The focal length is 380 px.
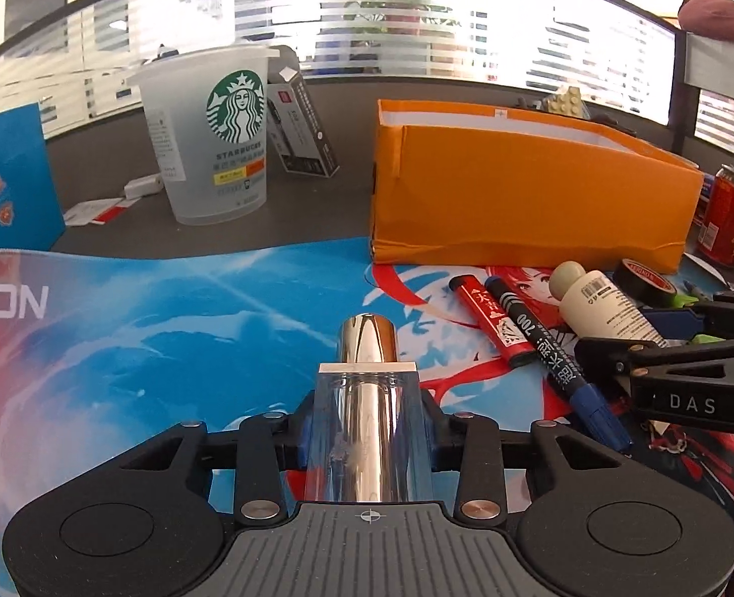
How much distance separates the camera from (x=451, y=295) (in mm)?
247

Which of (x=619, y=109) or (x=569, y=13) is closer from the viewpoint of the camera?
(x=569, y=13)

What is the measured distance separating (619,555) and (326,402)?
90mm

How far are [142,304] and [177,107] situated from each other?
18.4 cm

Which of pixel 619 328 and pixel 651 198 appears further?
pixel 651 198

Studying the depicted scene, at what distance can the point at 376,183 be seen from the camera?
9.75 inches

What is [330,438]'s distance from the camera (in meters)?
0.100

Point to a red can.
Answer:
[727, 214]

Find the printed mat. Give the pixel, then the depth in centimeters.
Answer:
[170, 322], 22.5 centimeters

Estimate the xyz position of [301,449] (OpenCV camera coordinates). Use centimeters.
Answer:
(-1.8, 4.0, 9.4)

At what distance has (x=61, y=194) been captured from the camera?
47.2 centimetres

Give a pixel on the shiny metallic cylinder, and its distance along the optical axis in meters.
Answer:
[369,404], 0.108 meters

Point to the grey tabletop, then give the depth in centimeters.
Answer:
[321, 201], 40.1 centimeters

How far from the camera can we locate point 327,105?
1.553 feet

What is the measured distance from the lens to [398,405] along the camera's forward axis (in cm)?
10.8

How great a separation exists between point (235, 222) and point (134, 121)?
29.3 cm

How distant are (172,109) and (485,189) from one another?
0.282 m

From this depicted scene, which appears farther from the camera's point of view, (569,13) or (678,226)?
(569,13)

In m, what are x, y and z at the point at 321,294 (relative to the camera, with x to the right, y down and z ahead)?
(-0.030, -0.003, 0.250)

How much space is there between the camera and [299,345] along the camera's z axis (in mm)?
208

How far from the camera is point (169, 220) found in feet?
1.247
